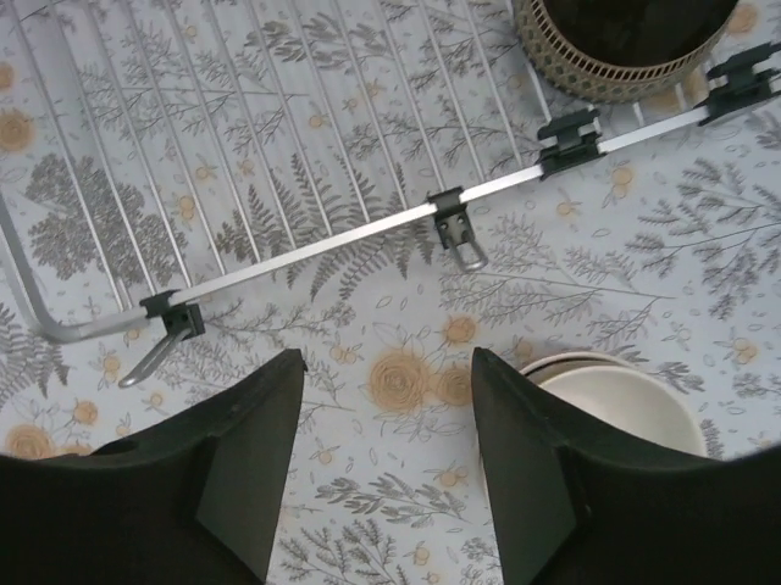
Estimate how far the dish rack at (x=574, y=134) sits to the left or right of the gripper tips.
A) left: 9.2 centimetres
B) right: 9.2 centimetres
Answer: B)
